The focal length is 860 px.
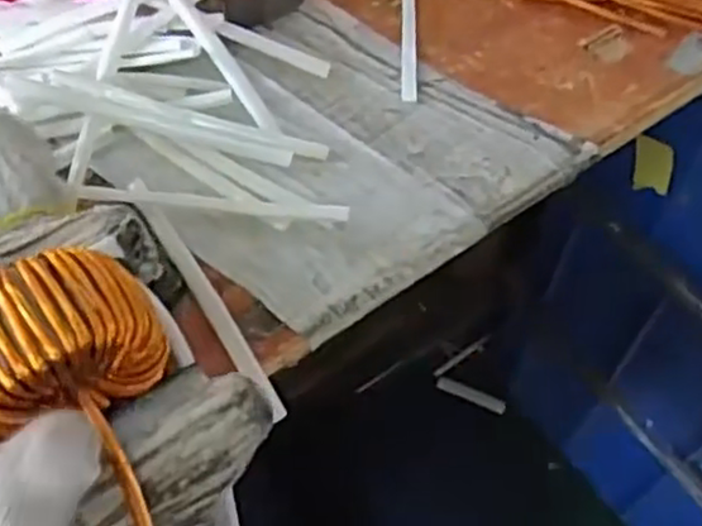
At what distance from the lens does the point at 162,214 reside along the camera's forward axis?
48.6 cm

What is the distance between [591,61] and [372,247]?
8.44 inches

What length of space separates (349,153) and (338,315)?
0.108 meters

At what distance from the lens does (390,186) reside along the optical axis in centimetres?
50.2

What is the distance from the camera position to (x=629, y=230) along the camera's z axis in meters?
0.837

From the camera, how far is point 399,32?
1.889ft

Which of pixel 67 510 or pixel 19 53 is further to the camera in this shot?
pixel 19 53

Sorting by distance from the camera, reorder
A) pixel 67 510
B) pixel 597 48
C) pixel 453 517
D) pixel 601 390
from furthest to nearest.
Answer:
1. pixel 453 517
2. pixel 601 390
3. pixel 597 48
4. pixel 67 510

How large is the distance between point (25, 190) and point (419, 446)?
1.102 meters

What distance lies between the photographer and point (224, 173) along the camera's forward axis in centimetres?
49.8

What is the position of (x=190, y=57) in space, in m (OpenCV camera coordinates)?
(-0.096, -0.123, 0.508)

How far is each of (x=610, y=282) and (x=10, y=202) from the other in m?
0.705

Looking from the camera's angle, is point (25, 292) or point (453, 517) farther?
point (453, 517)

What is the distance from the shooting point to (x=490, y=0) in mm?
601

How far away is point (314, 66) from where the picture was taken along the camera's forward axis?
0.540 m

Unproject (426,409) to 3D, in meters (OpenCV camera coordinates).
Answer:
(0.119, 0.230, 1.364)

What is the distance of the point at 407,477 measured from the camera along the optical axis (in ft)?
4.559

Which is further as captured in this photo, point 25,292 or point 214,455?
point 214,455

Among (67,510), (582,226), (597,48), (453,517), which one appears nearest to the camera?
(67,510)

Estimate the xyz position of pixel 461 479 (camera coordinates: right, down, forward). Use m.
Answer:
(0.172, 0.339, 1.360)

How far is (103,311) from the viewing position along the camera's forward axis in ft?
0.861

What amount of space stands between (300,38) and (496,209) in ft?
0.579

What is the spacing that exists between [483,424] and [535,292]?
32.7cm
